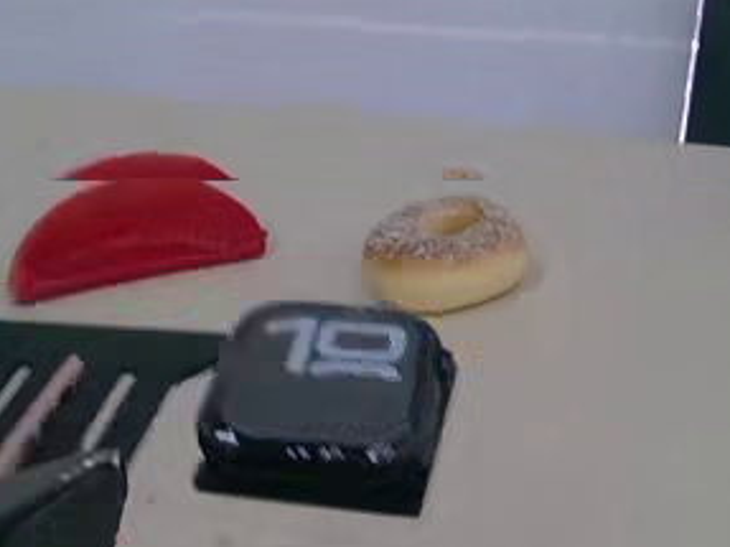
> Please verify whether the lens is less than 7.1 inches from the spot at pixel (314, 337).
yep
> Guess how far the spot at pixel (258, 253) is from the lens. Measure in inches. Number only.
23.0
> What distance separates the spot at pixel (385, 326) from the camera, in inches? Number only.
5.5
